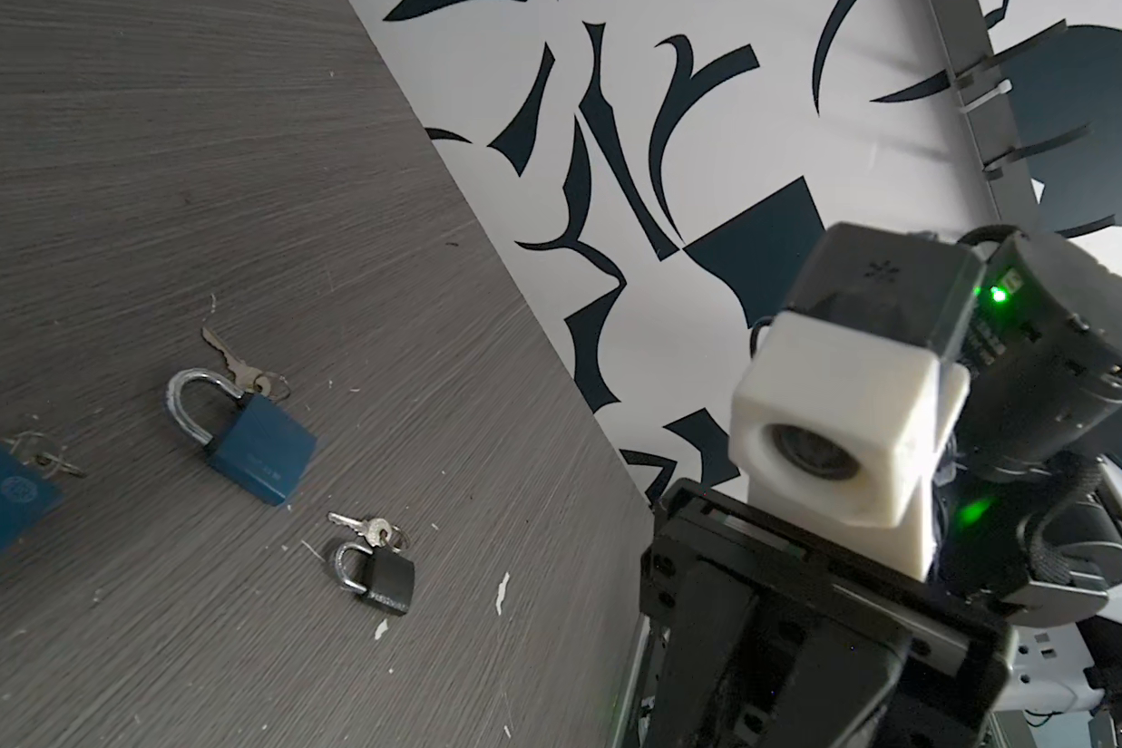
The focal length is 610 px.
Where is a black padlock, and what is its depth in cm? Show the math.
Location: (388, 585)
Endpoints: (333, 553), (413, 591)
Apparent span = sqrt((413 - 333)^2 + (591 - 553)^2) = 89 px
Real span ≈ 4.9 cm
Distance = focal length * real span / apparent span = 610 * 4.9 / 89 = 33.6 cm
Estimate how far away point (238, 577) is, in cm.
29.0
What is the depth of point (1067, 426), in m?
0.18
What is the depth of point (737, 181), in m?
0.61
